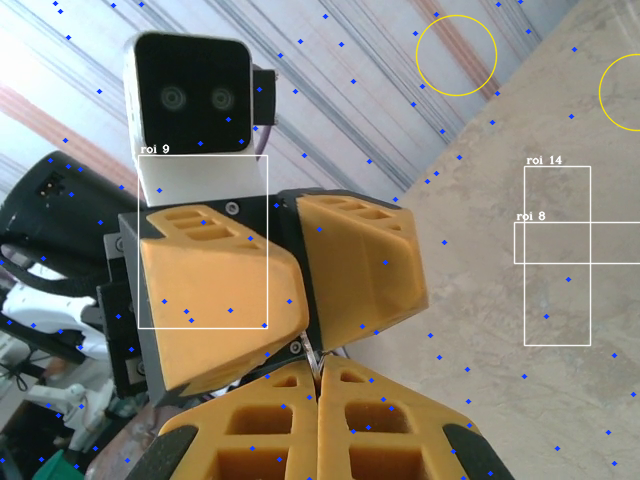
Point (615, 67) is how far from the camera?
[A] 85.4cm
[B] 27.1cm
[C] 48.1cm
C
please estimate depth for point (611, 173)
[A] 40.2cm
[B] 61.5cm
A
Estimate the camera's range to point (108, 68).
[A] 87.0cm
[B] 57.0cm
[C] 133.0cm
B
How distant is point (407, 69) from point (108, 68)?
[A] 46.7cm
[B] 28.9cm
A
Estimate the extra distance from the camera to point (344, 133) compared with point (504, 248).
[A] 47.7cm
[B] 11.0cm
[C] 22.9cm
C
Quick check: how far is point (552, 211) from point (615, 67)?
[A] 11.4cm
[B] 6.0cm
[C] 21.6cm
C
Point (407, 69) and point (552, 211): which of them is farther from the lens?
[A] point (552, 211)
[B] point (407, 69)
B
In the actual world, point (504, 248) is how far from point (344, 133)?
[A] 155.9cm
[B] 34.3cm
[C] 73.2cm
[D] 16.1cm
B
